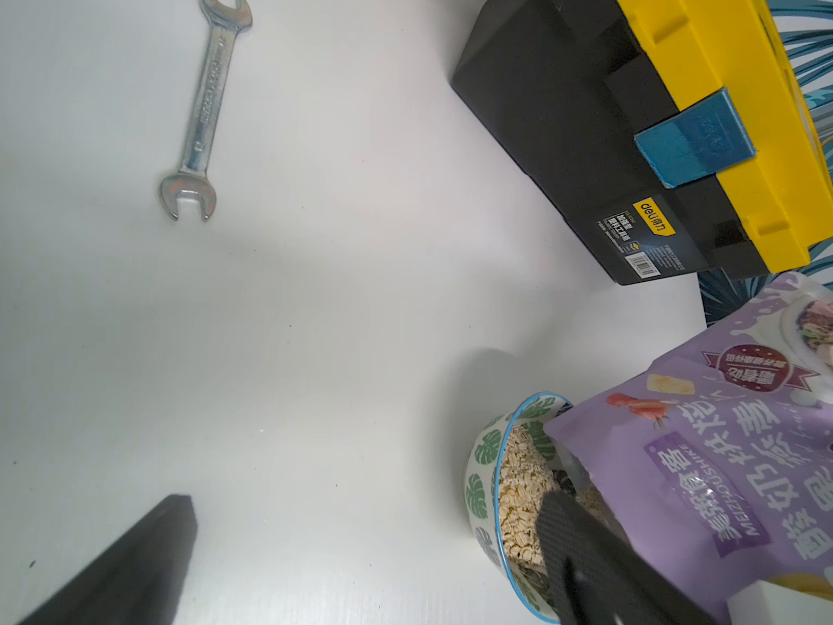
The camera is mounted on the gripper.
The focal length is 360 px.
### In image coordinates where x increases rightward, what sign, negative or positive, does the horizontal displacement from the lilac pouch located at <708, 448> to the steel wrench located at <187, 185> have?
Negative

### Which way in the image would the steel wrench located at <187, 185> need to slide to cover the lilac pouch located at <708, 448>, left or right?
Right

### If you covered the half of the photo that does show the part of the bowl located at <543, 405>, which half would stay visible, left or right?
Left

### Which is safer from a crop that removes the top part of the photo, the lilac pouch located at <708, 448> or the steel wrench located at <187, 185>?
The lilac pouch

